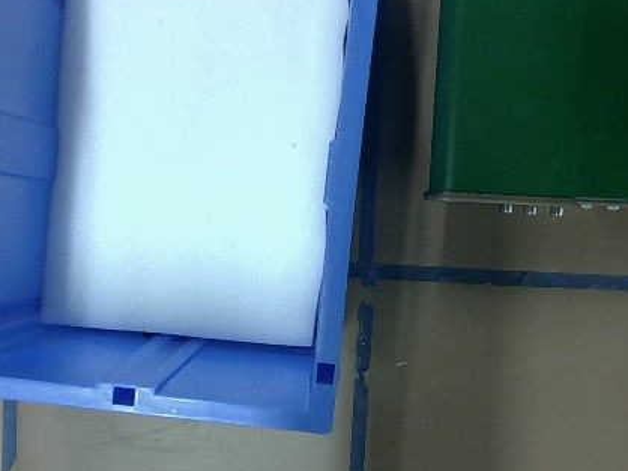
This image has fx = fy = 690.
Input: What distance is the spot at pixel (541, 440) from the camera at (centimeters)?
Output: 46.0 centimeters
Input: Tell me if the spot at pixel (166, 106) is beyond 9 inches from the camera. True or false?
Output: true
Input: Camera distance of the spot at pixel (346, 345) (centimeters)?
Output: 46.4 centimeters
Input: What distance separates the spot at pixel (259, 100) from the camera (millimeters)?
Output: 427 millimeters
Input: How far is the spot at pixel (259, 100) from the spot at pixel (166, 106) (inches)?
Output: 2.2 inches
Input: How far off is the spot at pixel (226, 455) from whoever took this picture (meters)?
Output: 0.470 meters
